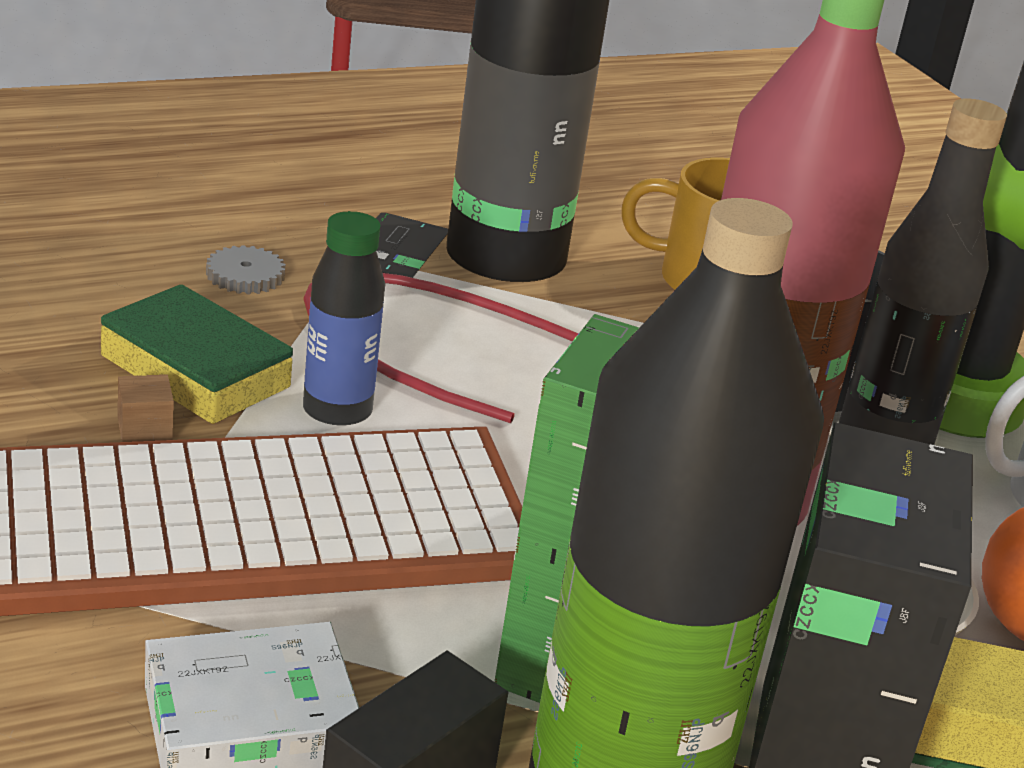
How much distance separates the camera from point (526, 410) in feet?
3.543

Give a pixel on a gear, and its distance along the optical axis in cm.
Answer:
(245,269), 116.9 cm

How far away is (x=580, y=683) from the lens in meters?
0.712

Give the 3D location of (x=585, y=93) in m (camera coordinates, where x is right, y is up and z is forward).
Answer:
(0.049, 0.194, 1.164)

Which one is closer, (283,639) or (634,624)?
(634,624)

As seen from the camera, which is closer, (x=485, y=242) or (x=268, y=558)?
(x=268, y=558)

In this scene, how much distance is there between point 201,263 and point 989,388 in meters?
0.528

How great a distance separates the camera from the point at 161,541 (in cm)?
89.8

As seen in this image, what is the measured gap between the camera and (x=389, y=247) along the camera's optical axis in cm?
123.7

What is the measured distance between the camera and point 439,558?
921mm

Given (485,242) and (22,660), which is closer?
(22,660)

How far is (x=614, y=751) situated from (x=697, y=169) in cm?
61.8

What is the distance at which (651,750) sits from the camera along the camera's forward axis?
2.334 feet

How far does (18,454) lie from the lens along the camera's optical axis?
94.6cm

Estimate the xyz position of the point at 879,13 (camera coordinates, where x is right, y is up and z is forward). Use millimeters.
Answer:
(183, 185, 869)

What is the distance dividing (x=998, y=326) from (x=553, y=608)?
41.7 cm

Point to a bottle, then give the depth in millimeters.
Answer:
(684, 515), 650 millimeters

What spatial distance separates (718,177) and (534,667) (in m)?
0.522

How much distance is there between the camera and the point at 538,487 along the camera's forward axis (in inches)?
31.30
